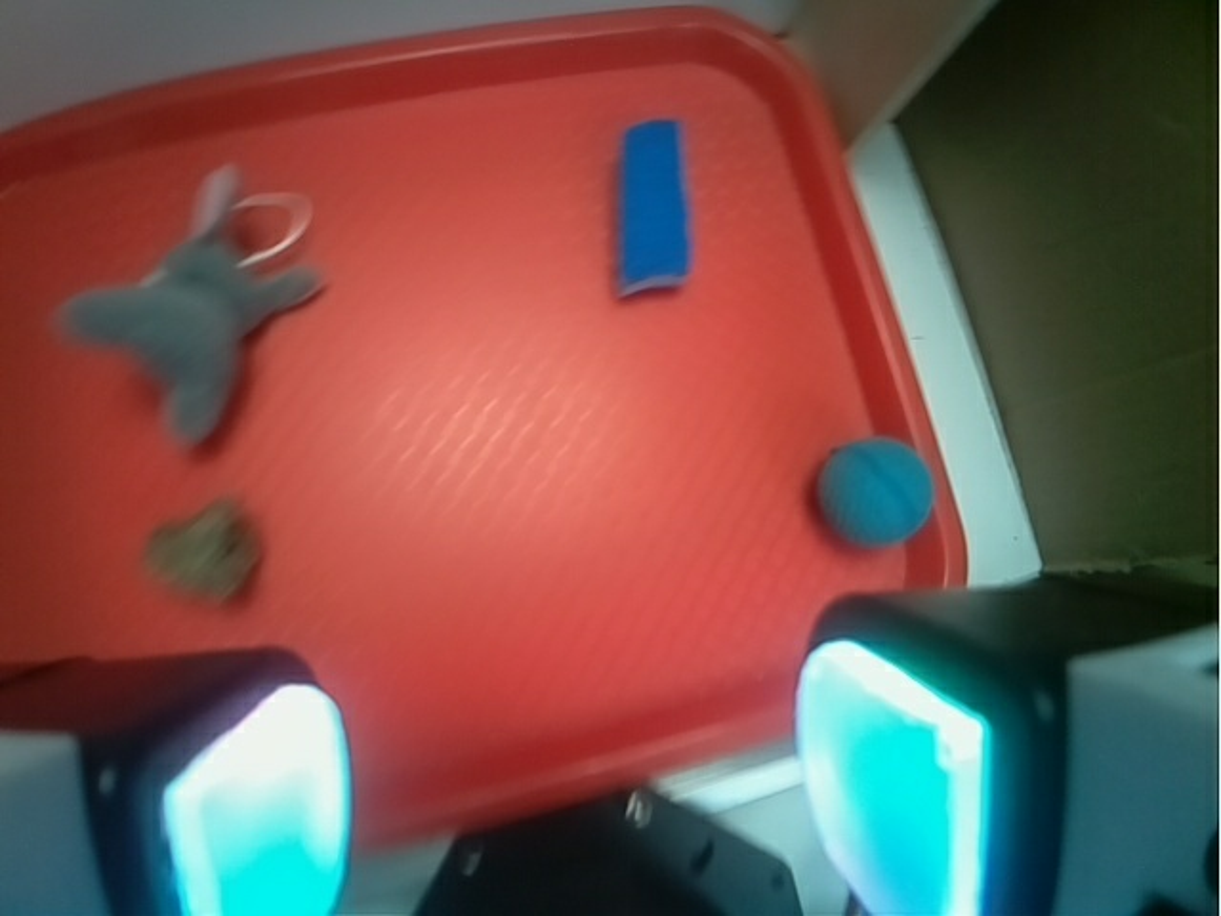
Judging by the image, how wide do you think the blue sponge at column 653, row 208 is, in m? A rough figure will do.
0.03
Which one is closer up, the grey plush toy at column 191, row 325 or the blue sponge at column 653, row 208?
grey plush toy
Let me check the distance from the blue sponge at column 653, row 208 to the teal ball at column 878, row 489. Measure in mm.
137
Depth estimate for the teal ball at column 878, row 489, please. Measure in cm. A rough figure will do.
23
